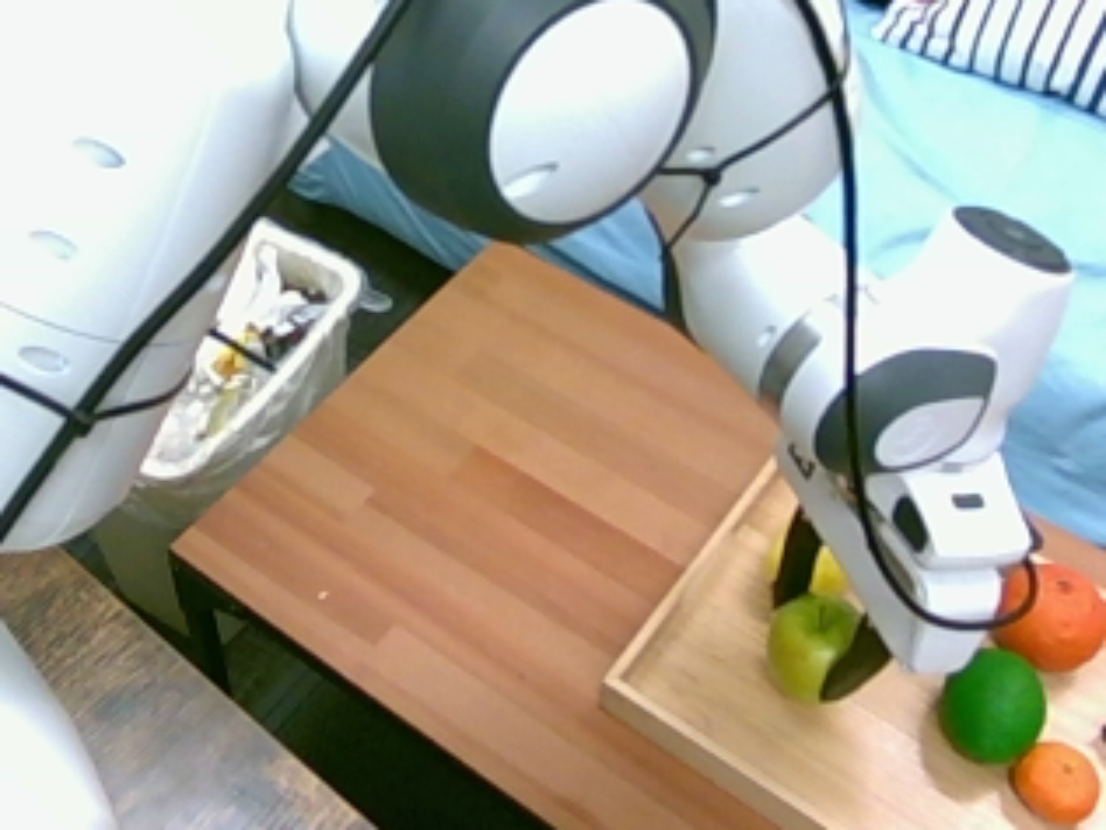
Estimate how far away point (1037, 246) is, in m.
0.71
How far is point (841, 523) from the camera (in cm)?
86.9
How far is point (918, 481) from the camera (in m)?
0.78
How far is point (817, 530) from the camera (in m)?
0.91
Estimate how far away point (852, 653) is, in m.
0.87
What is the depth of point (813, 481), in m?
0.90
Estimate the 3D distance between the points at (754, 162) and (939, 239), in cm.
25.8
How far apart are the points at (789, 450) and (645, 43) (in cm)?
60.9
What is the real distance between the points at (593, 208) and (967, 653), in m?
0.52
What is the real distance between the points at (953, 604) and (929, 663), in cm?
4.3
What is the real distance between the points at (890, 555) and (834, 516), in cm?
5.9
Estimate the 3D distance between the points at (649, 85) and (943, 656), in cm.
53.5
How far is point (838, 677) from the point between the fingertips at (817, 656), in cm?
4.8
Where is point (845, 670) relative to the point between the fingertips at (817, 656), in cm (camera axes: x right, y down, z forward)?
0.0, -0.5, -5.6
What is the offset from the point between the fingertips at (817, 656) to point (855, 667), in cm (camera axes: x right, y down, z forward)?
0.3, -1.0, -6.6
